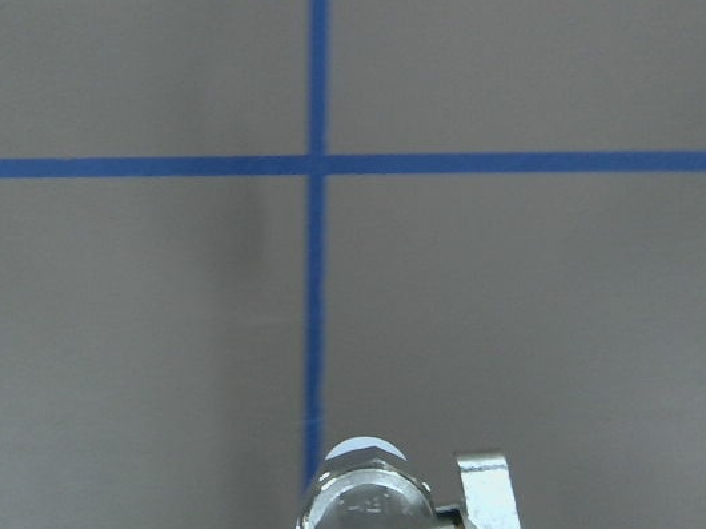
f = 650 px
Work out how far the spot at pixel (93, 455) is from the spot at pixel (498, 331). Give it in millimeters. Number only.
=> 239
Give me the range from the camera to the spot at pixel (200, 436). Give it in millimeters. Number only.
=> 367
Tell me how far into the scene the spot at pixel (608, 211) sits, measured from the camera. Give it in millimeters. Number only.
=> 333
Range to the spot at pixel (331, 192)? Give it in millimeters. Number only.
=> 343
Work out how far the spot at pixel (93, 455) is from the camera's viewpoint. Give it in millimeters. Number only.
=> 376
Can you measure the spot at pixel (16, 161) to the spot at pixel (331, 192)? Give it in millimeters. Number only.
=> 171
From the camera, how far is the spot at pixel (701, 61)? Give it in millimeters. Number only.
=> 319
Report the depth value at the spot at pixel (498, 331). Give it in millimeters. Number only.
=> 347
